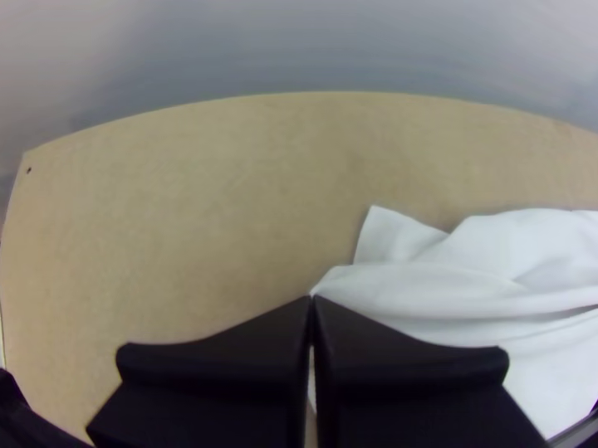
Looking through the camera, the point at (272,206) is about 17 cm away.
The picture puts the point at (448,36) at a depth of 26 cm.
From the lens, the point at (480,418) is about 3 cm away.
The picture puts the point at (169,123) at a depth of 19 cm.
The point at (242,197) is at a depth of 17 cm.
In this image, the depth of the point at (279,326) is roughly 6 cm.
